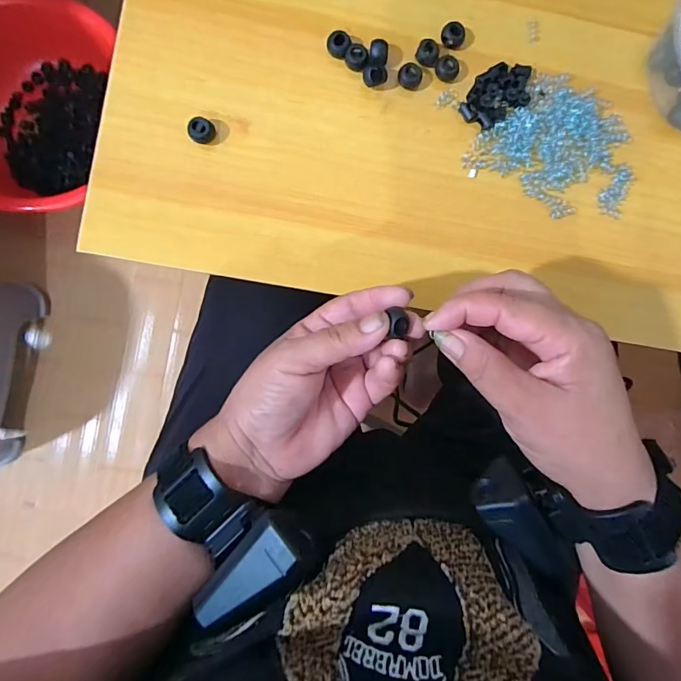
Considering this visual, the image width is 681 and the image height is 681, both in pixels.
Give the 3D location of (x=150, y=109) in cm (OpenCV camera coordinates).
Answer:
(-13.1, -16.4, 30.3)

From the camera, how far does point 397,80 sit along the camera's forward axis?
307 mm

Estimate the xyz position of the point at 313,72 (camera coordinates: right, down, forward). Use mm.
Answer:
(-19, -200, 309)

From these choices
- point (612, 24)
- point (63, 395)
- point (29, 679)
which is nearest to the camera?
point (29, 679)

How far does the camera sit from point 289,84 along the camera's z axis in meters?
0.308

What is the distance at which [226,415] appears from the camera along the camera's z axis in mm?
255

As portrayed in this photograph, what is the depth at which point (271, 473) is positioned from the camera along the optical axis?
0.840ft

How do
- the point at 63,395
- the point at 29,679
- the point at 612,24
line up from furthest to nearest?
the point at 63,395
the point at 612,24
the point at 29,679

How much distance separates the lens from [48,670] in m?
0.230

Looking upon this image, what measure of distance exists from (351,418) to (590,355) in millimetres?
140

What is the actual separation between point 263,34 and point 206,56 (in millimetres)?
44

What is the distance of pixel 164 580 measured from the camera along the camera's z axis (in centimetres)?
24.7

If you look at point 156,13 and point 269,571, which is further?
point 156,13

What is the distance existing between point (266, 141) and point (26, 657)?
0.317 meters

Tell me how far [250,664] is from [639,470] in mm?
190

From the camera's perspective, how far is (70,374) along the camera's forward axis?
0.863m

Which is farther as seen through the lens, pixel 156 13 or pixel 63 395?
pixel 63 395

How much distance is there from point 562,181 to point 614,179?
0.044 meters

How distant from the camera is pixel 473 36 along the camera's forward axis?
0.308 meters

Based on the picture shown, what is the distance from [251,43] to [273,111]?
0.052m

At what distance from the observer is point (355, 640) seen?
222mm

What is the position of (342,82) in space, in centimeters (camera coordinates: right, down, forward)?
(0.2, -19.5, 31.1)
